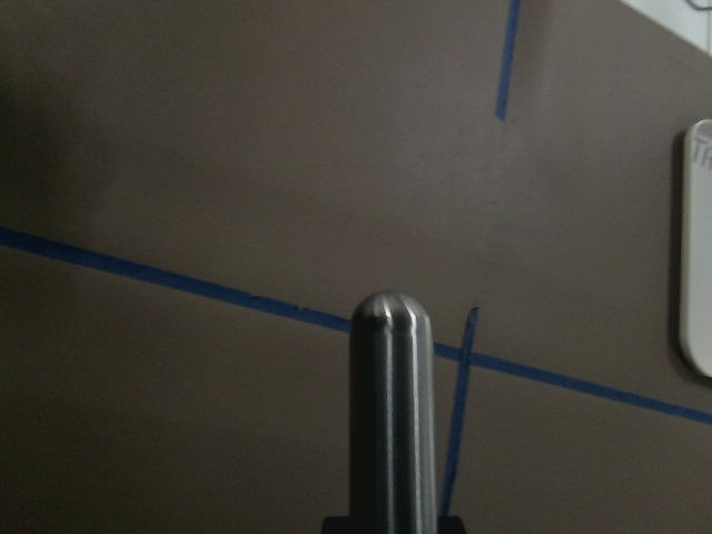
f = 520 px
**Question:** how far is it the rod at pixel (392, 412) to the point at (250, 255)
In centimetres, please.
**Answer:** Looks like 24.0 centimetres.

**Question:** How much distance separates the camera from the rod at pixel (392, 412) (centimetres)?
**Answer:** Roughly 11.3 centimetres from the viewpoint.

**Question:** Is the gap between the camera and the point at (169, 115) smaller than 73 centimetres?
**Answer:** yep

